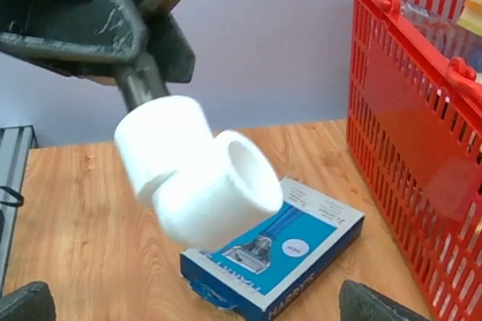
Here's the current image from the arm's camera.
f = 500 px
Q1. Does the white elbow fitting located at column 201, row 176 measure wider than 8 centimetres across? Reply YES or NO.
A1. NO

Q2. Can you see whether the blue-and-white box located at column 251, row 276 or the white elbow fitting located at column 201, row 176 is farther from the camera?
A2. The blue-and-white box lies farther out.

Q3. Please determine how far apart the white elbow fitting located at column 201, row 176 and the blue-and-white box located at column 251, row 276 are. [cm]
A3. 35.1 centimetres or so.

